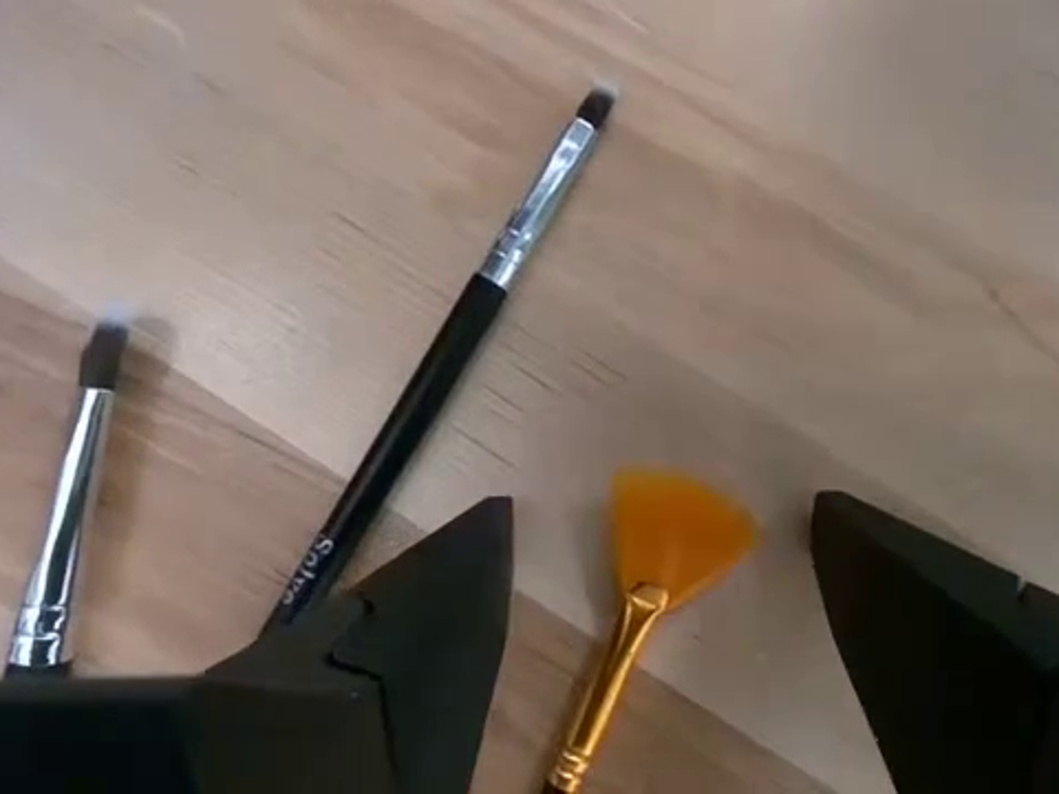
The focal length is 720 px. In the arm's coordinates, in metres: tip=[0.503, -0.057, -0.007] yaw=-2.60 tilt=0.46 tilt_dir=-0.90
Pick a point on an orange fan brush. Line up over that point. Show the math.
Orange fan brush: pixel (647, 578)
Where the gripper would land: (676, 519)
Error right in the picture ≈ -0.004 m
Error up in the picture ≈ -0.008 m
Picture right, in the arm's axes = (cos(yaw), sin(yaw)) = (cos(-2.60), sin(-2.60)) = (-0.857, -0.516)
Picture up, in the arm's axes = (-sin(yaw), cos(yaw)) = (0.516, -0.857)
Move = error right · picture right + error up · picture up = -0.004 · (-0.857, -0.516) + (-0.008) · (0.516, -0.857) = (-0.001, 0.009) m
Target = tip + move = (0.503, -0.057) + (-0.001, 0.009) = (0.502, -0.048) m
Length of the move = √((-0.001)² + 0.009²) = 0.009 m
Lined up before moving (within 0.02 m)? 0.009 < 0.02, so yes
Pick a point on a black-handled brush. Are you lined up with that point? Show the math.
Black-handled brush: pixel (429, 378)
Where the gripper would land: (676, 519)
Error right in the picture ≈ -0.035 m
Error up in the picture ≈ 0.021 m
Picture right, in the arm's axes = (cos(yaw), sin(yaw)) = (cos(-2.60), sin(-2.60)) = (-0.857, -0.516)
Picture up, in the arm's axes = (-sin(yaw), cos(yaw)) = (0.516, -0.857)
Move = error right · picture right + error up · picture up = -0.035 · (-0.857, -0.516) + 0.021 · (0.516, -0.857) = (0.041, 0.000) m
Target = tip + move = (0.503, -0.057) + (0.041, 0.000) = (0.544, -0.057) m
Length of the move = √(0.041² + 0.000²) = 0.041 m
Lined up (within 0.02 m)? 0.041 ≥ 0.02, so no
